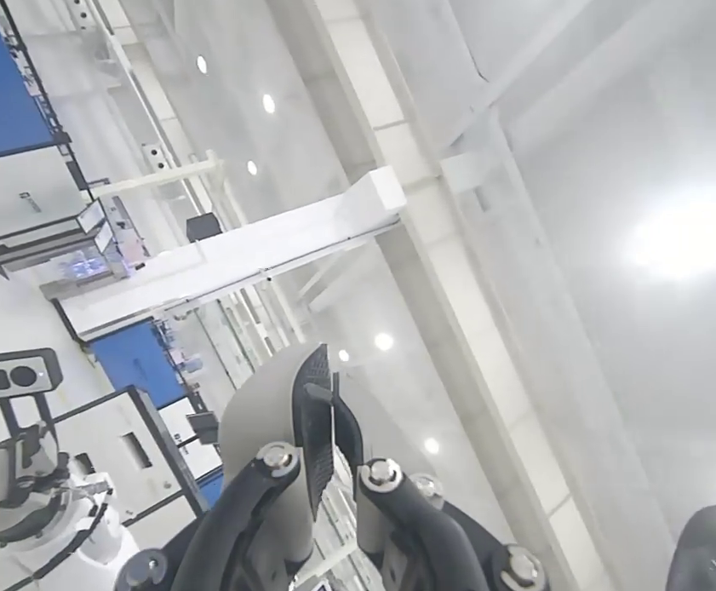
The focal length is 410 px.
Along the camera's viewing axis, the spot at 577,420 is 123.2 inches out.
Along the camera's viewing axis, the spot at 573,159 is 108.9 inches out.
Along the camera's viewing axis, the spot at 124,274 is 150.6 inches out.
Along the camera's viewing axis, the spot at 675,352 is 98.1 inches out.
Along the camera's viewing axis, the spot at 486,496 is 152.7 inches out.
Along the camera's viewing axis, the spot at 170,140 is 210.3 inches out.
